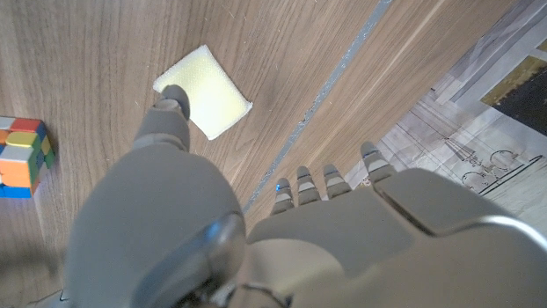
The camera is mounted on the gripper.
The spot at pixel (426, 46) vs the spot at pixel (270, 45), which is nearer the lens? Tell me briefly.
The spot at pixel (270, 45) is the nearer one.
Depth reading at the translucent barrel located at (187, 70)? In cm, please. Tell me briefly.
I can't see the translucent barrel here.
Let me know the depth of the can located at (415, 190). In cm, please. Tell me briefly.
There isn't a can in this view.
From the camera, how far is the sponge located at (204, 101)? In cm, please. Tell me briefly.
It's about 25.7 centimetres away.
